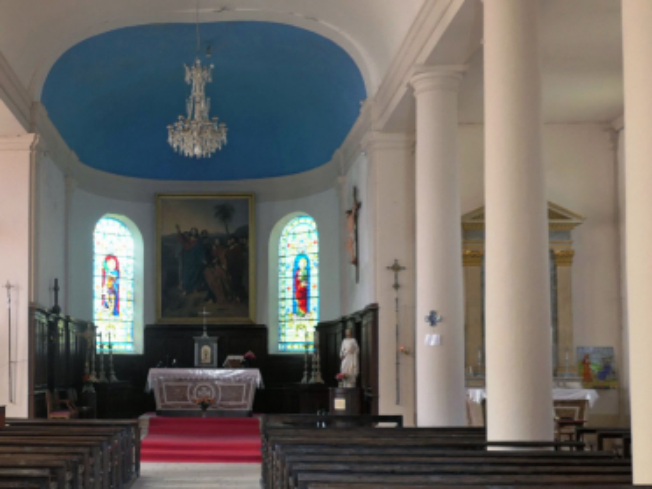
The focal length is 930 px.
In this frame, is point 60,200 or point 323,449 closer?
point 323,449

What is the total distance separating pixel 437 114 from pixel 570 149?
673 centimetres

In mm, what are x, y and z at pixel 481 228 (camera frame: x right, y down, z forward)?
(2745, -268, 17116)

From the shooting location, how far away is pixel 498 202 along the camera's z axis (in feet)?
28.1

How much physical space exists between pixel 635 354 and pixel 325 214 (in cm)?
1531

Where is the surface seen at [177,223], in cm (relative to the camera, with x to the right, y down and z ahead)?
(-346, -49, 2155)

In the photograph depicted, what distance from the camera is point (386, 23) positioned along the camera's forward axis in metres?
13.7

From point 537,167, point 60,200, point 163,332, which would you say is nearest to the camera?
point 537,167

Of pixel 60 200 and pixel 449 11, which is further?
pixel 60 200

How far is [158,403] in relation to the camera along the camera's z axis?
1798 cm

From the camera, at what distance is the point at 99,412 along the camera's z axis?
1951cm

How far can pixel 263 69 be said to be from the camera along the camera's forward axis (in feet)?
61.9

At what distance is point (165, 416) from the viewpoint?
17598 mm

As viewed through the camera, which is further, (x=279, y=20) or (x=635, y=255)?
(x=279, y=20)

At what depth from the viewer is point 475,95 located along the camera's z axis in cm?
1576

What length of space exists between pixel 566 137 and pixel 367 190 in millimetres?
4312

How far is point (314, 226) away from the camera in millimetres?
21515

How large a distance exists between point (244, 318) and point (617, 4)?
1142cm

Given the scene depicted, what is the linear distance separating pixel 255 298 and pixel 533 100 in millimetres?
13436

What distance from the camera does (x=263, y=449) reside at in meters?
10.5

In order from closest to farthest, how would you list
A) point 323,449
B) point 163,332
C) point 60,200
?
point 323,449 < point 60,200 < point 163,332

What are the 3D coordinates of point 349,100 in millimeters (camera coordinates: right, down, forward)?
(417, -2689, 17801)

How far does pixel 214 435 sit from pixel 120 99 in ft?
24.2
